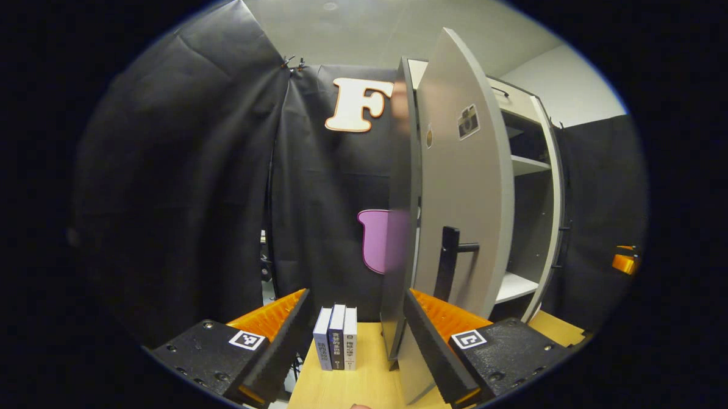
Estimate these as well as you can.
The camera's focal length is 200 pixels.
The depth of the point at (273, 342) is 2.6 in.
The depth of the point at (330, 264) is 27.3 in.
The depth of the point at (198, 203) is 13.8 in.
